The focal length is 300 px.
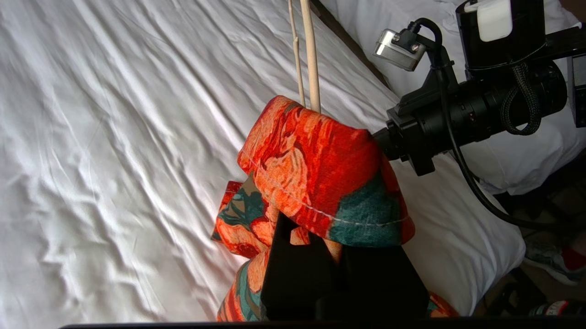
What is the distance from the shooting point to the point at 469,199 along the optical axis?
1.973 ft

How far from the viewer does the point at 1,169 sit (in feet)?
1.310

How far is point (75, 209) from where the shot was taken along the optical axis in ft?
1.311

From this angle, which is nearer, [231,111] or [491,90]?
[491,90]

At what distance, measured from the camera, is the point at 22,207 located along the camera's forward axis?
383 mm

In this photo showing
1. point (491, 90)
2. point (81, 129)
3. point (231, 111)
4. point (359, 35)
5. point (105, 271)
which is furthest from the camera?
point (359, 35)

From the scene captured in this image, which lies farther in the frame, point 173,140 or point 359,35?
point 359,35

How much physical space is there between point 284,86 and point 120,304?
1.582 feet

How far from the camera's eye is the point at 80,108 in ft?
1.561

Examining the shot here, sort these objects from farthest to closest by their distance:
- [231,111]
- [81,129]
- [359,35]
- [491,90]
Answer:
[359,35] → [231,111] → [81,129] → [491,90]

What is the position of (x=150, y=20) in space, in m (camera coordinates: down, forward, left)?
(-0.315, 0.626, 0.304)

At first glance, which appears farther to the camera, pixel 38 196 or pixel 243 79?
pixel 243 79

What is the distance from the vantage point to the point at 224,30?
2.225 feet

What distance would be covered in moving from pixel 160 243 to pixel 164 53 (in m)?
0.387

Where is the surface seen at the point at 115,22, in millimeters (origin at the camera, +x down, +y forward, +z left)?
(-294, 592, 358)

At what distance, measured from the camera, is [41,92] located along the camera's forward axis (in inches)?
18.56

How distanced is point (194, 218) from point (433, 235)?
41.0 cm

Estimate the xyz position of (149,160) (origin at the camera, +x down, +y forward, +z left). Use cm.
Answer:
(-1.3, 46.3, 22.6)

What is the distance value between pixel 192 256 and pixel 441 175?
0.504 m

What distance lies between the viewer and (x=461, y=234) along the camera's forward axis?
1.802ft

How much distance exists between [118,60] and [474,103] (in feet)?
1.899

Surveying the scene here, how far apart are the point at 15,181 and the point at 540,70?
61.2 centimetres

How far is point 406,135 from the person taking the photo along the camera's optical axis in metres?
0.284
